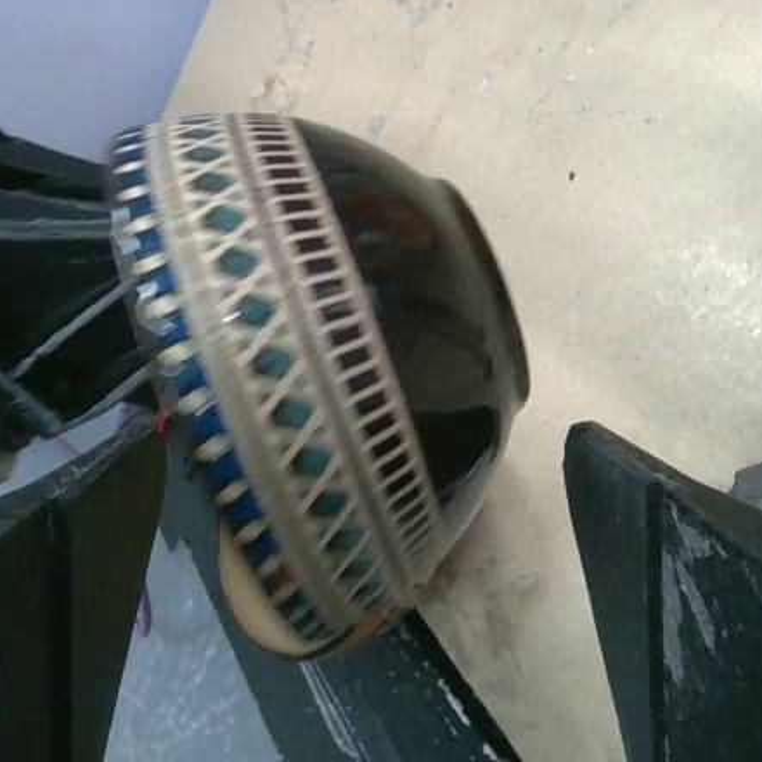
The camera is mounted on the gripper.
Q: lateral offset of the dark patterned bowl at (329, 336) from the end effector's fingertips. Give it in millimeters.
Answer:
5 to the left
